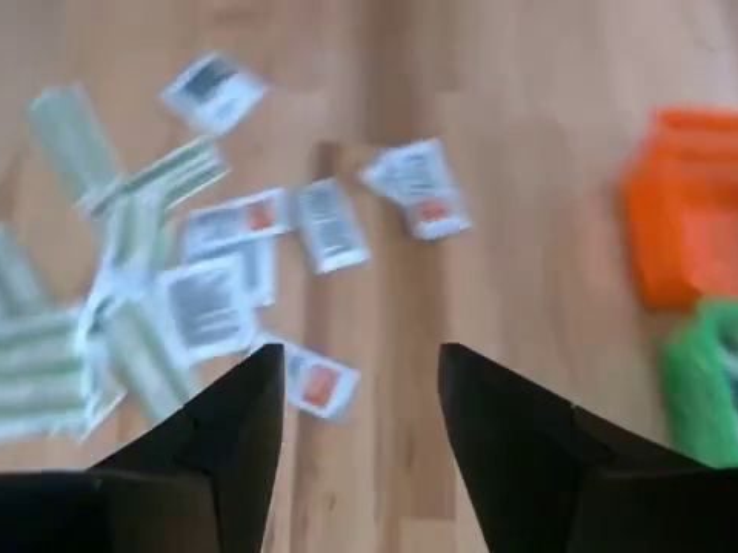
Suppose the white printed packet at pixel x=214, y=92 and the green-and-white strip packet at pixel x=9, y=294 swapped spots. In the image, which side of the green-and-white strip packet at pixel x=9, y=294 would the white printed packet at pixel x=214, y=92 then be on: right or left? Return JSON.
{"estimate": "left"}
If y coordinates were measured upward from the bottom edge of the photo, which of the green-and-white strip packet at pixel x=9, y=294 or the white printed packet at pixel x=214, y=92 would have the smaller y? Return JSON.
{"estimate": "the green-and-white strip packet"}
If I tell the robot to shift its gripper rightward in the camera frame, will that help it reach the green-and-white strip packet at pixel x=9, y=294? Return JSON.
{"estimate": "no"}
